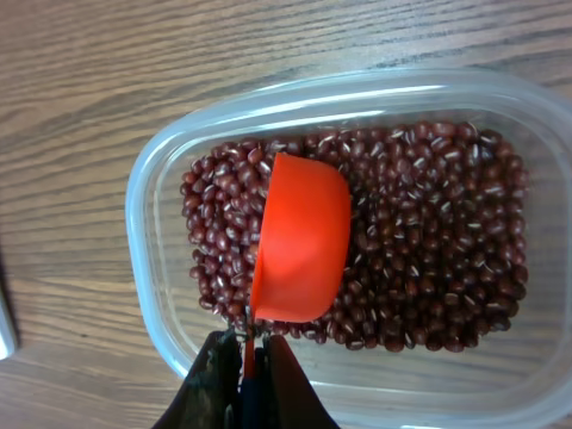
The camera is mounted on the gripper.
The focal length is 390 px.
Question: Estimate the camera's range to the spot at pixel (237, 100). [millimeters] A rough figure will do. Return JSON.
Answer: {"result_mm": 203}

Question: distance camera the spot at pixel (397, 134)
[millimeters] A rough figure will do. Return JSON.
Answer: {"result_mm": 155}

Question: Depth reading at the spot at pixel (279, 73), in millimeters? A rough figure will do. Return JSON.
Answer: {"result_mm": 194}

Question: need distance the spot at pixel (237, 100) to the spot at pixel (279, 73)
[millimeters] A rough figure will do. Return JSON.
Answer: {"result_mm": 26}

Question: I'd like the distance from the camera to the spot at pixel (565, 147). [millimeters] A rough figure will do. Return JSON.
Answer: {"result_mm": 169}

